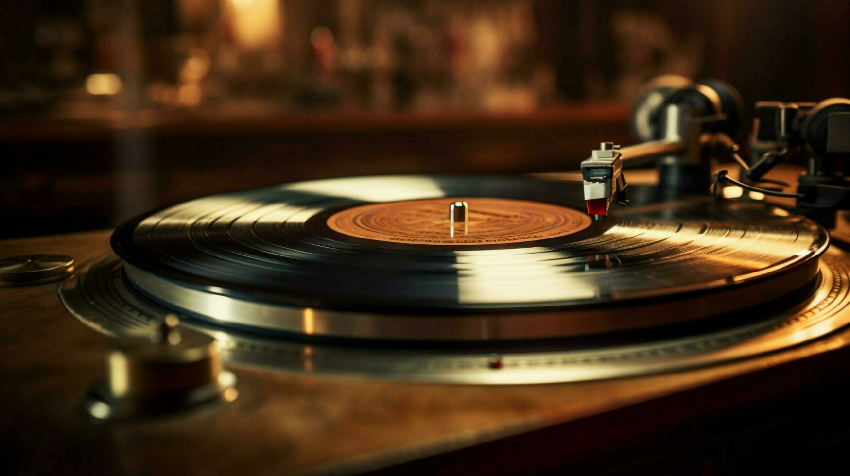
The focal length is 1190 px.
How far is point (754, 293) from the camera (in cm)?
43.5
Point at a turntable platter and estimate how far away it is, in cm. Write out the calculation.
Pixel: (454, 268)
Edge pixels: (117, 252), (816, 263)
Size in the image = √((816 − 117)² + (263 − 252)²) = 699 px
True size ≈ 27.4 cm
Depth = focal length × true size / size in the image = 1190 × 27.4 / 699 = 46.6 cm
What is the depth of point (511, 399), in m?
0.36
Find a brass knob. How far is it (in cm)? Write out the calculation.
Pixel: (162, 374)
Edge pixels: (92, 391), (219, 360)
Size in the image = √((219 − 92)² + (391 − 360)²) = 131 px
True size ≈ 3.9 cm
Depth = focal length × true size / size in the image = 1190 × 3.9 / 131 = 35.4 cm
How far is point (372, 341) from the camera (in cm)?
40.2
